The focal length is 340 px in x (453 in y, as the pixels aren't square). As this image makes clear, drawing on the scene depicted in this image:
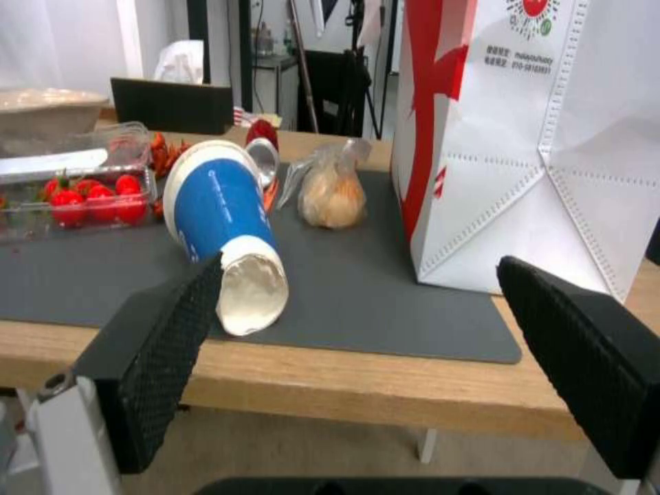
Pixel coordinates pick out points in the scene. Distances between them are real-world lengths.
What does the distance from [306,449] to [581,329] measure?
1086 mm

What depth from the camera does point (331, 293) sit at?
296mm

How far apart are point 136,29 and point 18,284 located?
0.637 meters

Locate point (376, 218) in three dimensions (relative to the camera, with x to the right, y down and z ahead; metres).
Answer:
(0.060, -0.027, 0.434)

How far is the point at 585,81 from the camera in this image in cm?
26.0

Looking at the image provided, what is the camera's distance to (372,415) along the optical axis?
214 mm

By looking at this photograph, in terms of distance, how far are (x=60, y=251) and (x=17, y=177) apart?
16.8 cm

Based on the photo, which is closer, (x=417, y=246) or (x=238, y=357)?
(x=238, y=357)

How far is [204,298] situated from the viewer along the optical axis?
0.099 m

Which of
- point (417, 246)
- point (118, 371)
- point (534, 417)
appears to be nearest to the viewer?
point (118, 371)

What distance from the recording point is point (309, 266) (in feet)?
1.080

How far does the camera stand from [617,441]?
0.074 m

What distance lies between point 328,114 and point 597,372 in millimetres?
2666

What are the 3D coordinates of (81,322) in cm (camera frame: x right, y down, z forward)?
(-18.4, 4.2, 24.4)

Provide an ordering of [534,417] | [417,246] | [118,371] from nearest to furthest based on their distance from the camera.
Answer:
[118,371], [534,417], [417,246]

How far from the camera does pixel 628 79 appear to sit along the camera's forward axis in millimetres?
256

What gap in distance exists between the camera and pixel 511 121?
0.881 feet

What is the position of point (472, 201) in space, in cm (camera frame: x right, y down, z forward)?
(12.4, -2.9, 28.7)

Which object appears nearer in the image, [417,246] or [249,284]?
[249,284]

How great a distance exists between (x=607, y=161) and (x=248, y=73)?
1360mm

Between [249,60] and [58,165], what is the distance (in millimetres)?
1078

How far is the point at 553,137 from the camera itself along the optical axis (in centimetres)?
27.4
